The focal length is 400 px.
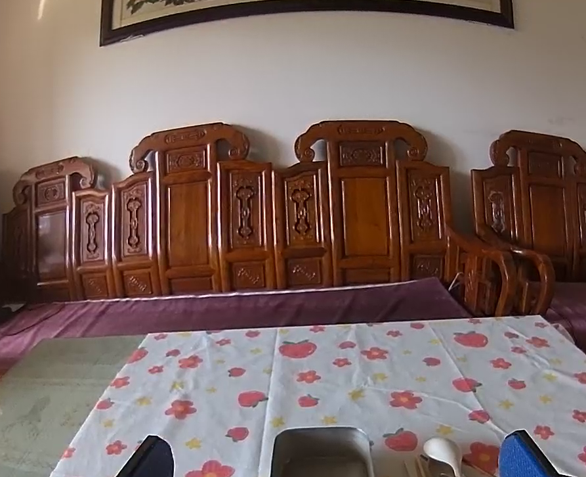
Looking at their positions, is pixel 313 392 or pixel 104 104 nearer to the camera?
pixel 313 392

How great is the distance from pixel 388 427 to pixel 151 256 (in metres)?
1.32

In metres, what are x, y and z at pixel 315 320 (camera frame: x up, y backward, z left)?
(-0.251, -1.224, -0.070)

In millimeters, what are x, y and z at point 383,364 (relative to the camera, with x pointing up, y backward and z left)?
(-241, -735, -174)

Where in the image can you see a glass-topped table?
[8,433]

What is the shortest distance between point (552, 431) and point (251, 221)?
1.31 metres

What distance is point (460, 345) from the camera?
2.598ft

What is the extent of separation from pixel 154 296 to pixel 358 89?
1.17 metres

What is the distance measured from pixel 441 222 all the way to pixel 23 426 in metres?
1.52

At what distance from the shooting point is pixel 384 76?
1.56 m

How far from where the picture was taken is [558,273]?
4.856ft

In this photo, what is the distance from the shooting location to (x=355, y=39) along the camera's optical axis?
1.53 metres

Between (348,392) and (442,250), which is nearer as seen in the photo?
(348,392)

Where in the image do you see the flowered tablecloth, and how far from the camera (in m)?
[338, 375], 0.711 m

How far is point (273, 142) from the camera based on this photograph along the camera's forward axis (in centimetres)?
163.5

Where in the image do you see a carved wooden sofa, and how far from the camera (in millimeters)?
(271, 244), 1585 millimeters

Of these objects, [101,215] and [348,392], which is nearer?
[348,392]

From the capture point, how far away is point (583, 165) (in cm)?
148.4

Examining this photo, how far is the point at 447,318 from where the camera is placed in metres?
1.17

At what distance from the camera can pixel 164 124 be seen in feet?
5.40
